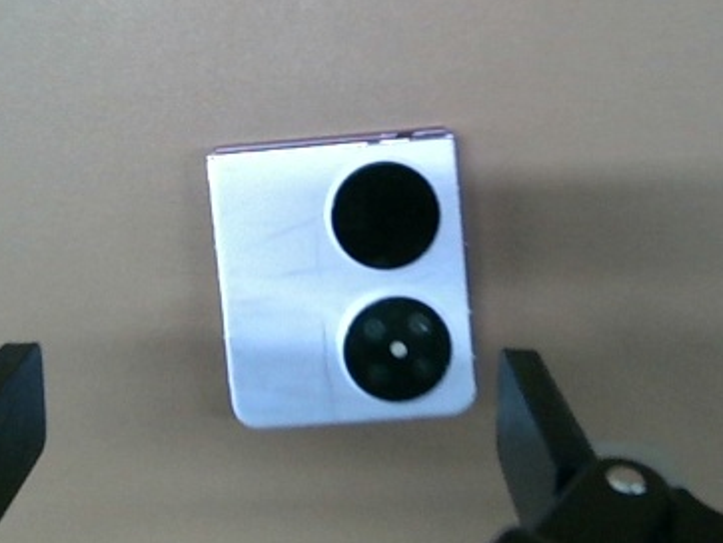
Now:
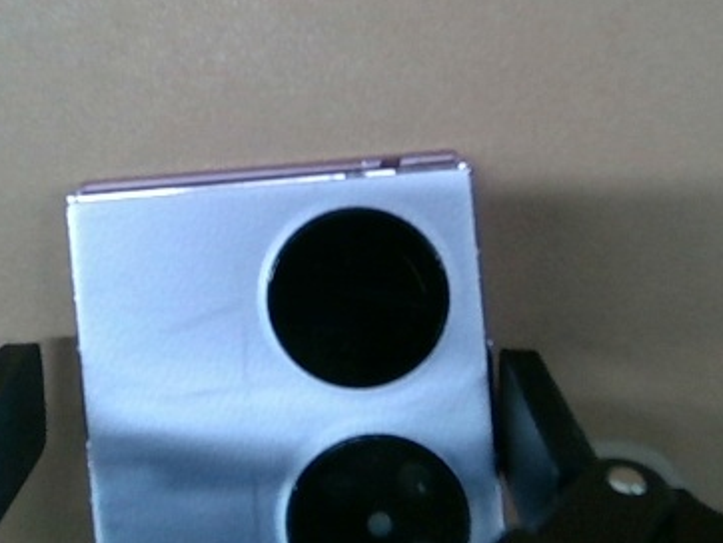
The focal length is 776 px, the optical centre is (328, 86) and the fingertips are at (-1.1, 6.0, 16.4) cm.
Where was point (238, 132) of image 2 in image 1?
[307, 114]
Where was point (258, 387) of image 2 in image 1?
[326, 269]
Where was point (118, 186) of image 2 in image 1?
[237, 149]
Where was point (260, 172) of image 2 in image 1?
[324, 140]
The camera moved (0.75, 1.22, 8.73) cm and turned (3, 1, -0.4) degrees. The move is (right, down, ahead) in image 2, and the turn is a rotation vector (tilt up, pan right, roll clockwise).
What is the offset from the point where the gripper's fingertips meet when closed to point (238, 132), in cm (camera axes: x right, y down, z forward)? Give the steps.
In image 1: (307, 114)
Lens distortion: small
With the camera's turn undone = (307, 114) rotated by (-3, -1, 0.4) degrees = (293, 155)
Parallax in x = 293 - 238 = 55 px
Pixels from centre = 293 - 328 = -35 px
Depth = (focal length * move right - pixels from centre * move ahead) / parallax = (776 * 0.75 - (-35) * 8.73) / 55 = (582 - (-305.55)) / 55 = 887.55 / 55 = 16.1 cm
Right of the camera = (x - centre x) * depth / focal length = (238 - 328) * 16.1 / 776 = -1.9 cm
Down from the camera = (y - centre y) * depth / focal length = (132 - 86) * 16.1 / 776 = 1.0 cm
From the fingertips = (right, down, depth) - fingertips = (-1.9, 1.0, 16.1) - (-1.1, 6.0, 16.4) = (-0.8, -5.0, -0.3) cm
Between the fingers? no
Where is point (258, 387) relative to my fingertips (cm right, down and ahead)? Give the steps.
In image 1: (326, 269)
Lens distortion: small
With the camera's turn undone = (326, 269) rotated by (-3, -1, 0.4) degrees = (311, 312)
Parallax in y = 312 - 387 = -75 px
Pixels from centre = 312 - 86 = 226 px
Depth = (focal length * move down - pixels from centre * move ahead) / parallax = (776 * 1.22 - 226 * 8.73) / (-75) = (946.72 - 1972.98) / (-75) = -1026.26 / (-75) = 13.7 cm
Right of the camera = (x - centre x) * depth / focal length = (258 - 328) * 13.7 / 776 = -1.2 cm
Down from the camera = (y - centre y) * depth / focal length = (387 - 86) * 13.7 / 776 = 5.3 cm
From the fingertips = (right, down, depth) - fingertips = (-1.2, 5.3, 13.7) - (-1.1, 6.0, 16.4) = (-0.1, -0.7, -2.7) cm
Between the fingers? maybe
